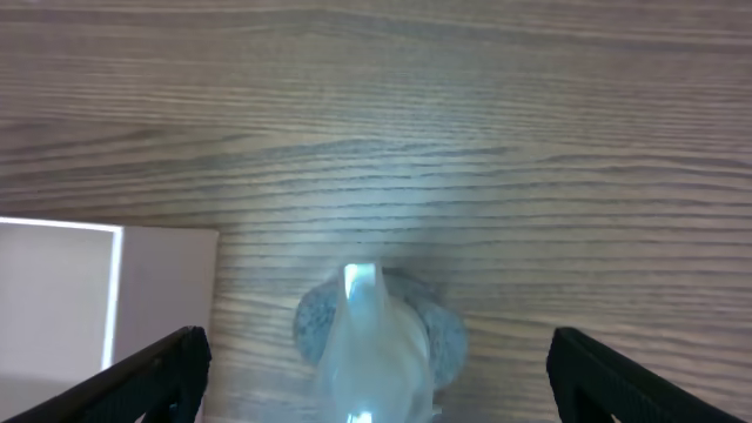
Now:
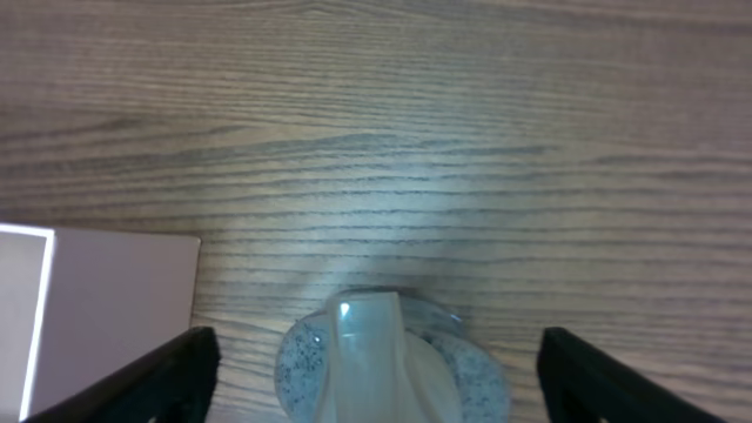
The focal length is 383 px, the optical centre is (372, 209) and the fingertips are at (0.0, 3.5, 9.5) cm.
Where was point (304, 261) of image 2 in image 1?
[307, 248]
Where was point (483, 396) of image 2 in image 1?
[447, 341]
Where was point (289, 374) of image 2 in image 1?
[304, 330]
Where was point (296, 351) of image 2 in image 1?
[309, 314]
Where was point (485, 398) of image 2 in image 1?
[449, 343]
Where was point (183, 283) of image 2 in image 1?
[205, 269]
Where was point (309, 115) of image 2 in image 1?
[308, 124]
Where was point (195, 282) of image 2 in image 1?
[216, 268]
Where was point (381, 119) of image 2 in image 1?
[370, 126]
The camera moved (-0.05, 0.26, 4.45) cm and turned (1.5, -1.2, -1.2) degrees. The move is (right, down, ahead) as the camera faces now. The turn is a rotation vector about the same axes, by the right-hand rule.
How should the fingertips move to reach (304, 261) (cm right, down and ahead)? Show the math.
Match in image 1: (307, 248)
Lens distortion: small, but the point shifts too little to triangulate reliably
Depth by eye ≈ 23.3 cm
Right of the camera = (x − centre x) × depth ÷ focal length = (304 − 372) × 23.3 ÷ 383 = -4.1 cm
Down from the camera = (y − centre y) × depth ÷ focal length = (261 − 209) × 23.3 ÷ 383 = 3.2 cm
From the fingertips = (right, down, depth) − fingertips = (-4.1, 3.2, 23.3) − (0.0, 3.5, 9.5) = (-4.1, -0.3, 13.8) cm
Between the fingers? no
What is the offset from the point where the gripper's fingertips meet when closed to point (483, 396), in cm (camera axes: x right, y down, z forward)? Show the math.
Match in image 1: (447, 341)
Lens distortion: small
Corrected for the turn = (447, 341) rotated by (-1.5, 1.2, 1.2) degrees = (453, 355)
Disparity in y = 355 − 396 = -41 px
Pixels from centre = 355 − 209 = 146 px
Depth = (focal length × move down − pixels from centre × move ahead) ÷ disparity = (383 × 0.26 − 146 × 4.45) ÷ (-41) = (99.58 − 649.7) ÷ (-41) = -550.12 ÷ (-41) = 13.4 cm
Right of the camera = (x − centre x) × depth ÷ focal length = (483 − 372) × 13.4 ÷ 383 = 3.9 cm
Down from the camera = (y − centre y) × depth ÷ focal length = (396 − 209) × 13.4 ÷ 383 = 6.5 cm
From the fingertips = (right, down, depth) − fingertips = (3.9, 6.5, 13.4) − (0.0, 3.5, 9.5) = (3.9, 3.0, 3.9) cm
Between the fingers? no
